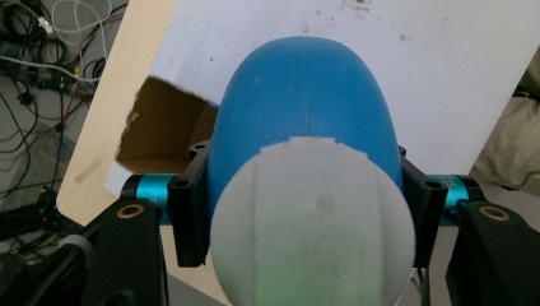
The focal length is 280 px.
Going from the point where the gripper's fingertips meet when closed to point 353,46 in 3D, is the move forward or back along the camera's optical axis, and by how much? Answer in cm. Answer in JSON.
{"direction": "forward", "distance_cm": 28.4}

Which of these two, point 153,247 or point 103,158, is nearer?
point 153,247

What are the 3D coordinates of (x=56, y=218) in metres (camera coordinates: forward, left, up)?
(1.100, 0.857, -0.263)

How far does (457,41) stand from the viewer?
0.38 m

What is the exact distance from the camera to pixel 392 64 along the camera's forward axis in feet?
1.28

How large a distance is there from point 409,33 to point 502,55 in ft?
0.41

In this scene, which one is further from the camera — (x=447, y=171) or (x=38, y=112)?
(x=38, y=112)

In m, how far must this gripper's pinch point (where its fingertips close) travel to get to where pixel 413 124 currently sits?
0.34

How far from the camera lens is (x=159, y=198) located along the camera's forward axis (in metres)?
0.08

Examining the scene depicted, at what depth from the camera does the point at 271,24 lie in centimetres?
41.4

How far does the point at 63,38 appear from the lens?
1.18m

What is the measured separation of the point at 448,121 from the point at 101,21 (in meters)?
1.32

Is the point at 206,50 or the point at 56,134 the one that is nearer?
the point at 206,50

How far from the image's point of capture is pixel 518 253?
59mm

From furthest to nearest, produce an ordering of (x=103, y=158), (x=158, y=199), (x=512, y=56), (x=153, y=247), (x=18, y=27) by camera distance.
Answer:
(x=18, y=27), (x=103, y=158), (x=512, y=56), (x=158, y=199), (x=153, y=247)

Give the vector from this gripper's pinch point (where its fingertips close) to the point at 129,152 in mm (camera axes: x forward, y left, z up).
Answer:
(178, 159, 8)

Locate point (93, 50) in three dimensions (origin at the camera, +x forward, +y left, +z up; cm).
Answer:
(116.1, 74.8, 43.5)

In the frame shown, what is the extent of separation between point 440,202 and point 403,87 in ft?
1.18

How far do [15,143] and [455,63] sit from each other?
1647 mm

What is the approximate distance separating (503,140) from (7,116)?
177.4cm

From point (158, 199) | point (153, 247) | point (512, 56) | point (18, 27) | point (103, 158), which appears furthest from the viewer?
point (18, 27)

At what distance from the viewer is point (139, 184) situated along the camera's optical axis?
0.09 m

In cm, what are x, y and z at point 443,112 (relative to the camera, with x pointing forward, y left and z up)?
(38.4, -24.3, 5.6)

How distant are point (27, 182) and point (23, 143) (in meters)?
0.18

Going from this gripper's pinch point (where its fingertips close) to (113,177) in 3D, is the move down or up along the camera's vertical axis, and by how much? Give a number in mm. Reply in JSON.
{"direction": "down", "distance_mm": 35}

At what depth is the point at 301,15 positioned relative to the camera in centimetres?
40.7

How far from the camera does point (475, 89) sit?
377mm
